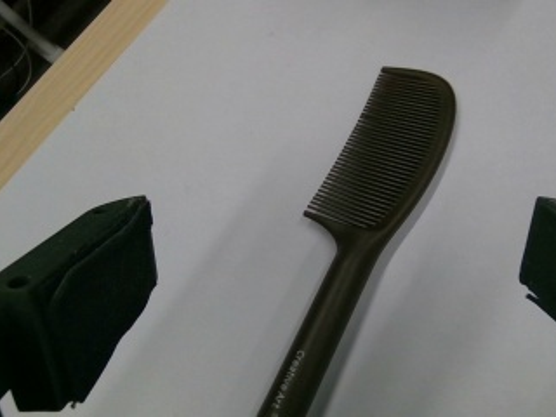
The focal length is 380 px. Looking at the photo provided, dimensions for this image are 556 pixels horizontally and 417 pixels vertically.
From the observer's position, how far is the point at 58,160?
11.10 inches

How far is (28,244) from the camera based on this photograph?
26.1 centimetres

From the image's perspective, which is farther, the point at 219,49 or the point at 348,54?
the point at 219,49

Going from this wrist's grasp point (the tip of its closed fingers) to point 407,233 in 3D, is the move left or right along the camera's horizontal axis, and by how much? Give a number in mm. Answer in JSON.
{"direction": "right", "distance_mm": 45}

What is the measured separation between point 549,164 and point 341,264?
114mm

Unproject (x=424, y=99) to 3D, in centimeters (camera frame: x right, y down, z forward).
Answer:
(8.1, -6.0, 20.2)

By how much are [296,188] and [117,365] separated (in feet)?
0.44

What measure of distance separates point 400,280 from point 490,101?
10.9 cm

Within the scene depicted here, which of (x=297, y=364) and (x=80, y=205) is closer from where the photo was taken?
(x=297, y=364)

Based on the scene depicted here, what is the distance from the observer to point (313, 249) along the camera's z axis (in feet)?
0.64

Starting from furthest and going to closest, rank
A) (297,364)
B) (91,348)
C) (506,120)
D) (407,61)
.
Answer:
(407,61) > (506,120) > (297,364) > (91,348)

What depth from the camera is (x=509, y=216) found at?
0.17 metres

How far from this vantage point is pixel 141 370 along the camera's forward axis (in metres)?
0.20

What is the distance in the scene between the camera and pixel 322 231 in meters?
0.20

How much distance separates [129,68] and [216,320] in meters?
0.21

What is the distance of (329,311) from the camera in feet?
0.55

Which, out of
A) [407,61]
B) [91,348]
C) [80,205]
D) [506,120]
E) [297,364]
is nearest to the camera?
[91,348]

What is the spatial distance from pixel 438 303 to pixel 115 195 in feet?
0.67

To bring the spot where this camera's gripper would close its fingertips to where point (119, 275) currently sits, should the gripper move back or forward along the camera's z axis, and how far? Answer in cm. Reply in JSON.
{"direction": "back", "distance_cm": 3.2}

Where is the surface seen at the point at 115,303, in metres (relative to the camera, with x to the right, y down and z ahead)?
(-0.033, 0.019, 0.079)

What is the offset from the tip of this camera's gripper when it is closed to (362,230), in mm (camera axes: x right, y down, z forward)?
(22, 3, 70)

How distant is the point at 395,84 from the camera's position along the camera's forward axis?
0.702ft

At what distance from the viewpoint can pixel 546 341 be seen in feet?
0.48

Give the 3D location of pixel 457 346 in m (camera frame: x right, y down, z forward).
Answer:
(0.079, 0.060, 0.158)

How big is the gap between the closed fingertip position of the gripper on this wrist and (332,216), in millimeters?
81

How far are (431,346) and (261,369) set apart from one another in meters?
0.08
